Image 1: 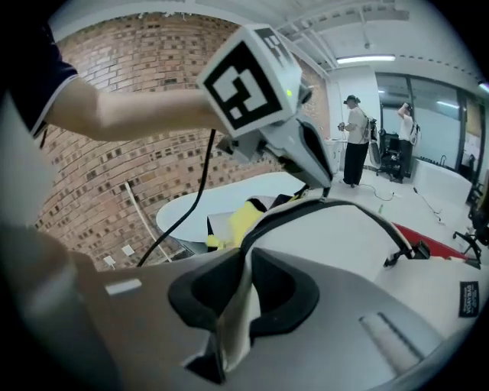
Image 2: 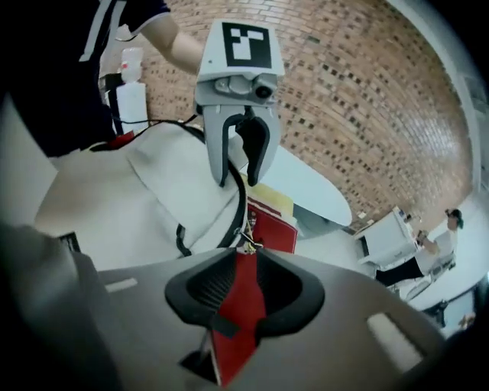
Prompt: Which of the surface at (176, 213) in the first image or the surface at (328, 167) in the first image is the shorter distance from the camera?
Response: surface at (328, 167) in the first image

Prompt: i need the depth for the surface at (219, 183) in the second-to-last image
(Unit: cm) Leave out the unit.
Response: 107.5

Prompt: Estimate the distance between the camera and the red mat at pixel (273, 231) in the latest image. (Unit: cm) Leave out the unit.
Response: 24.2

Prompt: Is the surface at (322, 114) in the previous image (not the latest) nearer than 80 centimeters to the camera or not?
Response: No

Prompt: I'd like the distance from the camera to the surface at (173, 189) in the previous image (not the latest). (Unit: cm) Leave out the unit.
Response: 82.5

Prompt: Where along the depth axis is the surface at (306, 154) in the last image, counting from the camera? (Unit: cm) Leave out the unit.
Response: 98.8

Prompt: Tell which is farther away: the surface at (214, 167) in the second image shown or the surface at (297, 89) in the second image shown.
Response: surface at (297, 89) in the second image shown

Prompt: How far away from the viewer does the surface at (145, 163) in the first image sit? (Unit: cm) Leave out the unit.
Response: 64.7

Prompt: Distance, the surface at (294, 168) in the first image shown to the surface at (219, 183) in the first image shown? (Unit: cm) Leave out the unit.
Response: 99.1

